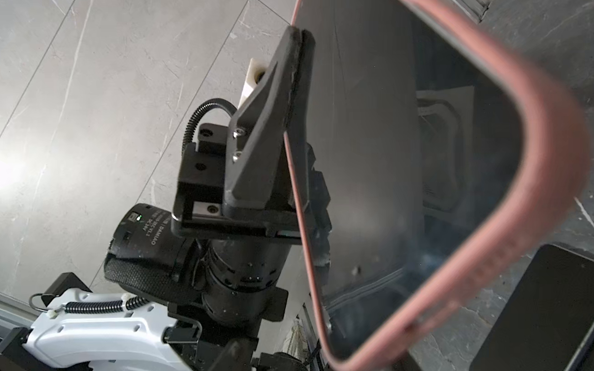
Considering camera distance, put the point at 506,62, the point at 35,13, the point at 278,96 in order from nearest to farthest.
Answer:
the point at 506,62, the point at 278,96, the point at 35,13

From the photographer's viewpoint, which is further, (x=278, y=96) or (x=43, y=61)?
(x=43, y=61)

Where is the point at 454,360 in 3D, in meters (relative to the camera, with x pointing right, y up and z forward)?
(0.169, -0.174, 0.319)

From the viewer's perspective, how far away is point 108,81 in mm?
600

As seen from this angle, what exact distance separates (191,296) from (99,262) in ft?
1.73

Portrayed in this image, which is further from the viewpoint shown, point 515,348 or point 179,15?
point 179,15

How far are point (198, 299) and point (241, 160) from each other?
0.401 ft

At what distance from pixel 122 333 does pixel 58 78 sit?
0.51 m

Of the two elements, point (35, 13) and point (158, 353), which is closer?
point (158, 353)

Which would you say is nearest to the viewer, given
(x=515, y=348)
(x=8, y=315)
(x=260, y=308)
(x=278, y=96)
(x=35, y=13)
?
(x=278, y=96)

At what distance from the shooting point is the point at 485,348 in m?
0.29

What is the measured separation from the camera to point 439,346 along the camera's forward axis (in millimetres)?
343

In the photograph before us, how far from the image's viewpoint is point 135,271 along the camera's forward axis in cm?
21.9

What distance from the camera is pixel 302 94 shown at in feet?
0.44

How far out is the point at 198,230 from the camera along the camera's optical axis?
0.17 metres

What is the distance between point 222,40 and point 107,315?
49.9 cm

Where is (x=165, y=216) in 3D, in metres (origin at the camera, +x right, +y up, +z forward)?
(-0.100, -0.022, 0.246)

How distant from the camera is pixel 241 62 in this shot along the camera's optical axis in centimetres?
62.8

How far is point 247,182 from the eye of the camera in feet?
0.49

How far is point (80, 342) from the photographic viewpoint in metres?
0.30

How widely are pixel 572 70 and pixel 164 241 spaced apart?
47.9cm

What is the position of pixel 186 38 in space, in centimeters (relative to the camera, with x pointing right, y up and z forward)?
(-21.3, 26.8, 61.0)

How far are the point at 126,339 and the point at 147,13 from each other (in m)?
0.55
